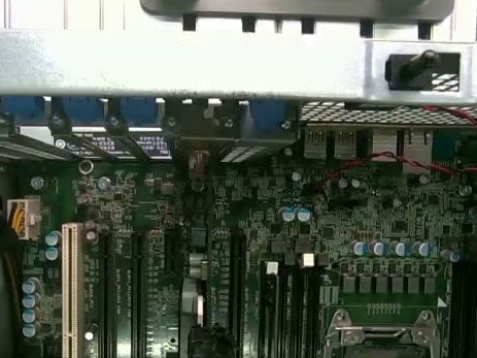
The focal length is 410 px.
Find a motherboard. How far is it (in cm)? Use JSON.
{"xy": [326, 268], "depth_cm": 25.5}
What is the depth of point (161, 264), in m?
0.257
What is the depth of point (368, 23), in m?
0.272
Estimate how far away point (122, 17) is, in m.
0.269
